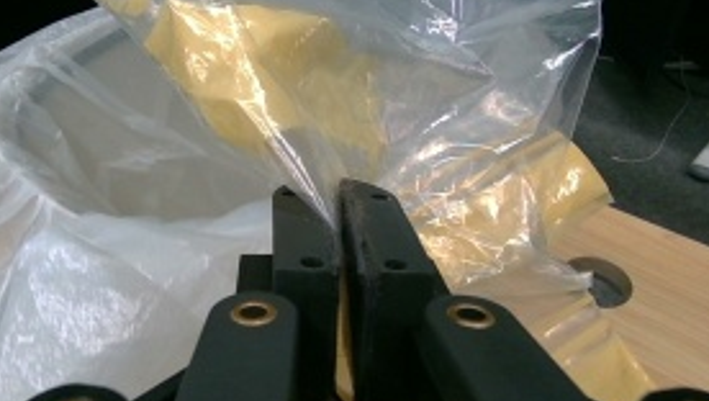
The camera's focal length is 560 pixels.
What's the depth of the spot at (247, 302) in this frame? A rough figure will do. Write numbers in words.
Answer: three inches
Is the spot at (676, 142) nearer the camera than the spot at (309, 212) is? Answer yes or no.
Answer: no
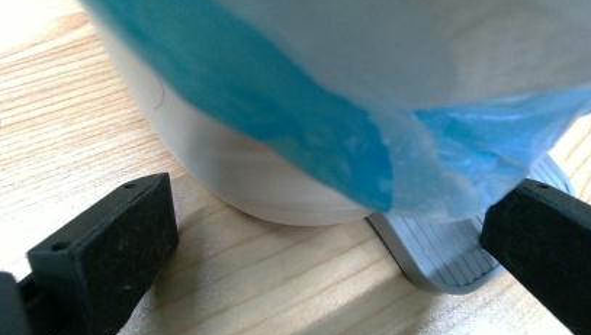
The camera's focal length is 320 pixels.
What's the depth of the grey ribbed pedal at pixel (440, 254) in this frame? A rough figure will do. Write numbers in words.
Answer: four inches
Is the spot at (128, 211) nearer the camera than the spot at (189, 173) is? Answer yes or no.
Answer: yes
